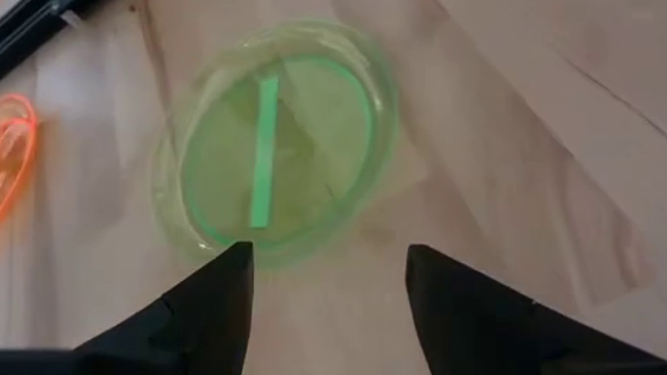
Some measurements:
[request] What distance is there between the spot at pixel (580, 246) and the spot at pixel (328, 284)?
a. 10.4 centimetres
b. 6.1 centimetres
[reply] a
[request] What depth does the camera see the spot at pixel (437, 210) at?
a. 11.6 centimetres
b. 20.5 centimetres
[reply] b
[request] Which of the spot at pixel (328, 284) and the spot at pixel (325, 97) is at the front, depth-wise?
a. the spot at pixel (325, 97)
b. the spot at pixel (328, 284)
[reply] b
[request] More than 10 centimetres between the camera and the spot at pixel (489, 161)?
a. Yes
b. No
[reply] a
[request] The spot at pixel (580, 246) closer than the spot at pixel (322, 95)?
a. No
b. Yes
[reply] b
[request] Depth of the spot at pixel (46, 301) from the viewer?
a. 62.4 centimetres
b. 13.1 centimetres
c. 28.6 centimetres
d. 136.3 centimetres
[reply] c
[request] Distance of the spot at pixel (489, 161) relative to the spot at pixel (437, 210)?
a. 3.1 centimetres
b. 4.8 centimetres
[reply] a
